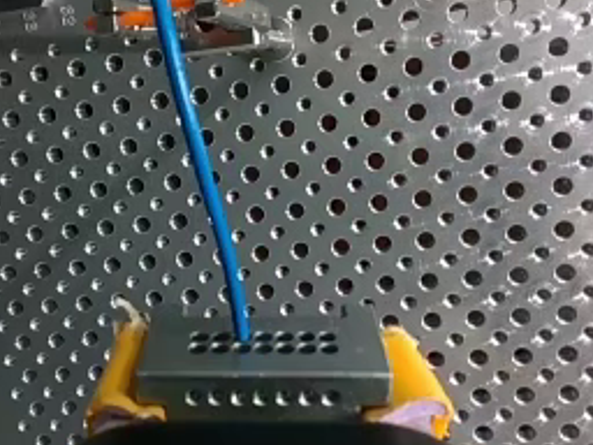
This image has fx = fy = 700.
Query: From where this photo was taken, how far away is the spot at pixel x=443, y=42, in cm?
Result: 31.6 centimeters
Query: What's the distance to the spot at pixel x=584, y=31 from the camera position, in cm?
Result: 30.7 centimeters
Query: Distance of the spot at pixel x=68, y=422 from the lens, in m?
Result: 0.383 meters
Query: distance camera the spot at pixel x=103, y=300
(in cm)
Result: 36.4 centimeters
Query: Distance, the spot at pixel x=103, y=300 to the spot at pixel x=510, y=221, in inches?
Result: 8.2 inches
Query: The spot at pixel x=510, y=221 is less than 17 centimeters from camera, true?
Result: no
